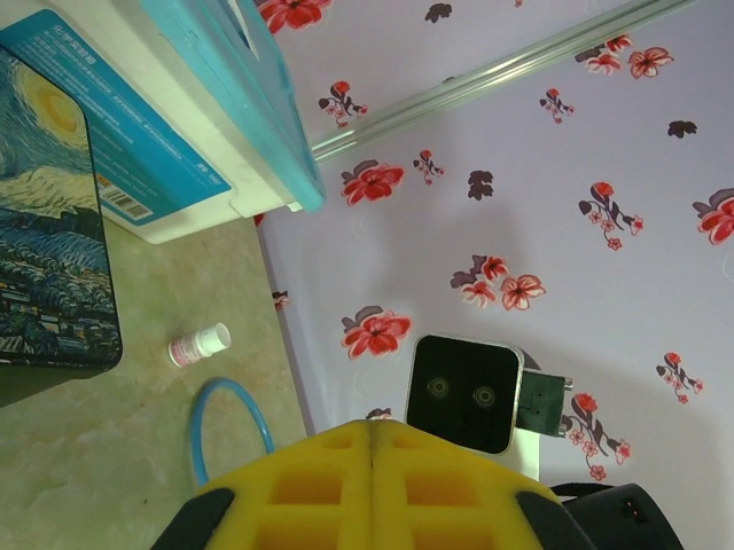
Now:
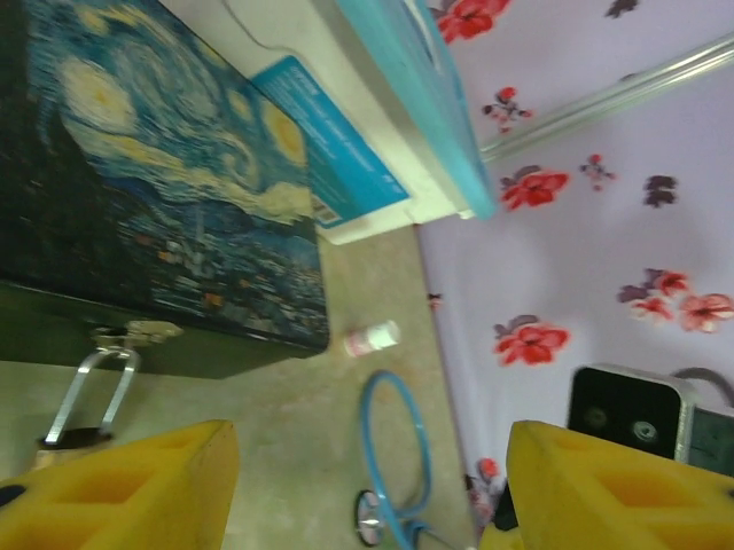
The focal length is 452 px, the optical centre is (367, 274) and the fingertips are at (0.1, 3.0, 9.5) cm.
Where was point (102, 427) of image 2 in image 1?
out of view
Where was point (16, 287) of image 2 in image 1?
out of view
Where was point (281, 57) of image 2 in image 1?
[37, 12]
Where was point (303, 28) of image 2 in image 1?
out of view
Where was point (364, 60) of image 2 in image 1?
[147, 26]
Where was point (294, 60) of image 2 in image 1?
[55, 17]
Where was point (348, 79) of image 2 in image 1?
[132, 48]
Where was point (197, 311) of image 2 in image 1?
out of view
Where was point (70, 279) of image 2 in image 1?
out of view
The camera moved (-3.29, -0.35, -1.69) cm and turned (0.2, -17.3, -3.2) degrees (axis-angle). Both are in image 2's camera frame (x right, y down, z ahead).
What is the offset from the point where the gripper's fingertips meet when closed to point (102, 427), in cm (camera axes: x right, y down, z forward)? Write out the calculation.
Same point in image 1: out of view, so can't triangulate
Estimated depth: about 20.6 cm
Right of the camera: about -12.2 cm
Down from the camera: about 7.1 cm
Offset = (right, down, depth) - fingertips = (-12.2, 7.1, 20.6) - (0.1, 3.0, 9.5) = (-12.3, 4.1, 11.1) cm
Would closing now pinch that exact spot? no
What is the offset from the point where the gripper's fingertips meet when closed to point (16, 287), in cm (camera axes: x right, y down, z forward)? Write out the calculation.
Same point in image 1: out of view, so can't triangulate
Estimated depth: about 13.4 cm
Right of the camera = (x - centre x) * depth / focal length = (16 - 367) * 13.4 / 452 = -10.4 cm
Down from the camera = (y - centre y) * depth / focal length = (287 - 274) * 13.4 / 452 = 0.4 cm
Offset = (right, down, depth) - fingertips = (-10.4, 0.4, 13.4) - (0.1, 3.0, 9.5) = (-10.5, -2.6, 3.9) cm
Would closing now pinch that exact spot? no
